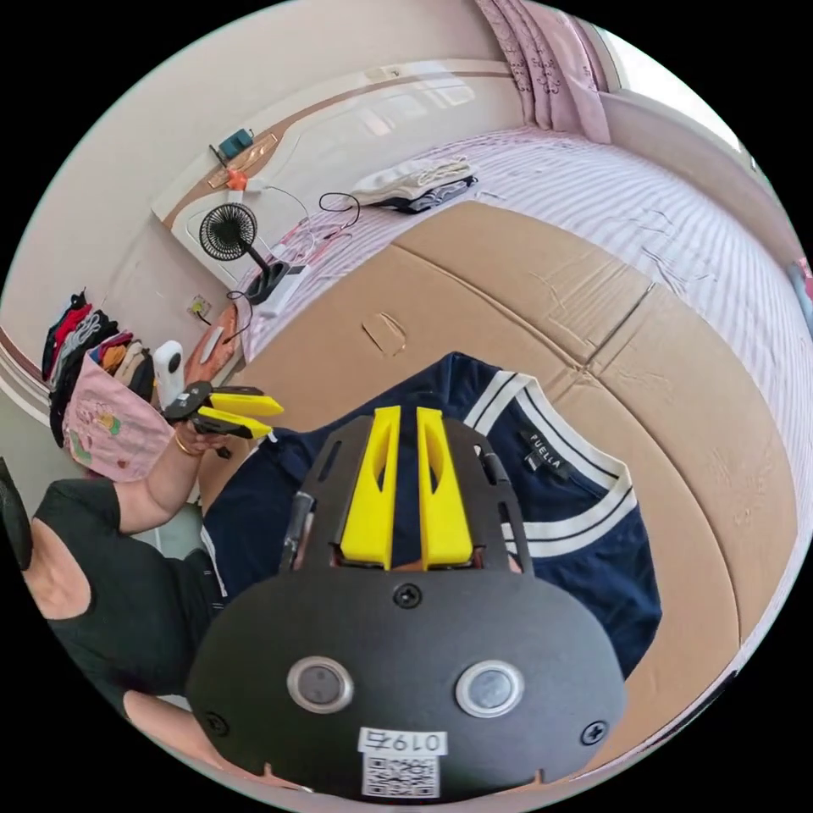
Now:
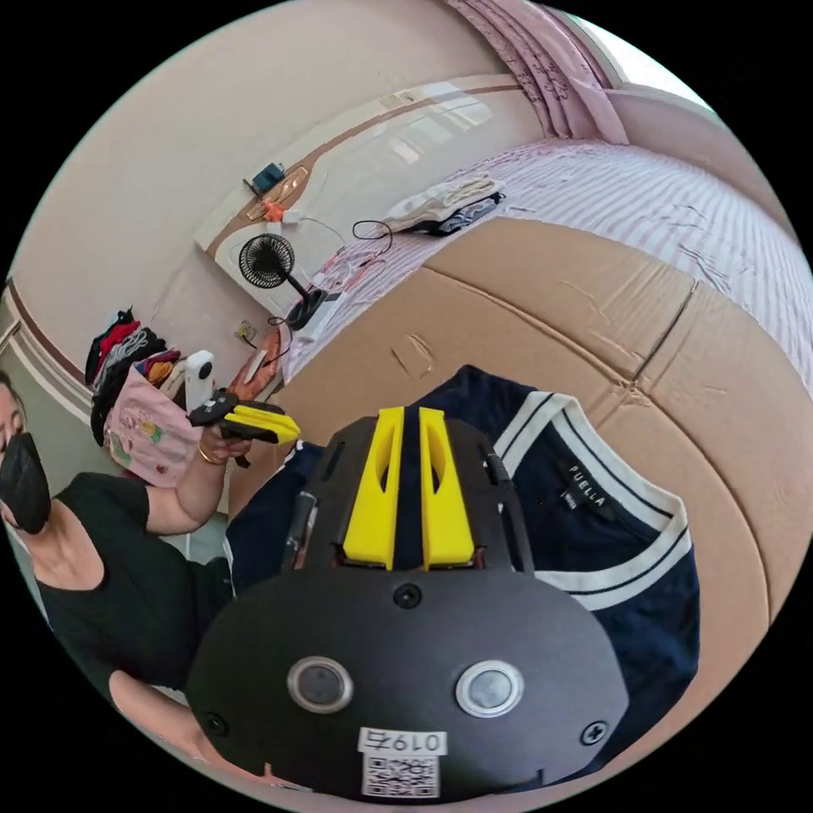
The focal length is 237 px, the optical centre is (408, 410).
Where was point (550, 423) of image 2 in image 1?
[514, 399]
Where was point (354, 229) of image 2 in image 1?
[321, 201]
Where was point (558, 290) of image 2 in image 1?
[523, 279]
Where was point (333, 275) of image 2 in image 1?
[294, 247]
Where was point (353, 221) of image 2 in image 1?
[320, 192]
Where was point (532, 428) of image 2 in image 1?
[498, 403]
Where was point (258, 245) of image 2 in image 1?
[220, 215]
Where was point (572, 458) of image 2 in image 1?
[533, 428]
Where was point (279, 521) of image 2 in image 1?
[259, 501]
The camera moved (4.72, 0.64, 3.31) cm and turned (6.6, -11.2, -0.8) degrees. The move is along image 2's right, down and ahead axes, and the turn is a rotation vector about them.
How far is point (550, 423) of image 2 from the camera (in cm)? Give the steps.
Match in image 1: (514, 399)
Lens distortion: too large to triangulate
Depth ≈ 32.2 cm
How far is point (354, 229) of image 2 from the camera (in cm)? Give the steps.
Match in image 1: (321, 201)
Lens distortion: too large to triangulate
Depth ≈ 128.8 cm
